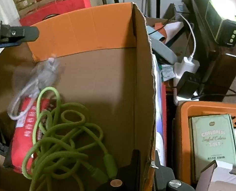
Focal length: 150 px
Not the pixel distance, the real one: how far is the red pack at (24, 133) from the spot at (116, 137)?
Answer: It comes to 11.7 centimeters.
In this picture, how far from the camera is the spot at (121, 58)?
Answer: The depth is 27.1 centimeters.
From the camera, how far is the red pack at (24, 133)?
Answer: It's about 15.4 centimeters away.
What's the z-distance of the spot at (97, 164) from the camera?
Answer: Estimated at 16.3 centimeters.
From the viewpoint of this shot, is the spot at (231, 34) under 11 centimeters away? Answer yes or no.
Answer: no
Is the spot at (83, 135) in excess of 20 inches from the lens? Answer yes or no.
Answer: no
